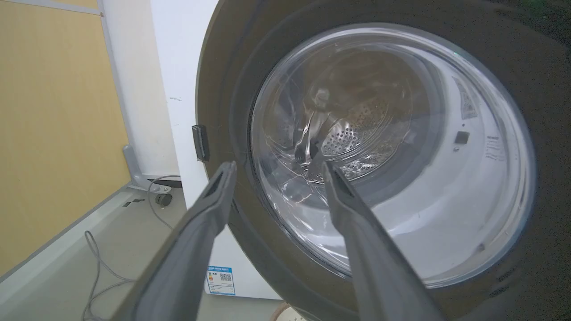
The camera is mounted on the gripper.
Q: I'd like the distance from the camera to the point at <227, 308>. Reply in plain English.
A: The depth of the point at <227, 308> is 0.567 metres.
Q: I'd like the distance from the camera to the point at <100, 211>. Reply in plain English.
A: The depth of the point at <100, 211> is 0.870 metres.
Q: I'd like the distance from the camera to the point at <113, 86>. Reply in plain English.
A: The depth of the point at <113, 86> is 0.860 metres.
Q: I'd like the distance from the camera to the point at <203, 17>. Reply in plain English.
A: The depth of the point at <203, 17> is 0.304 metres.
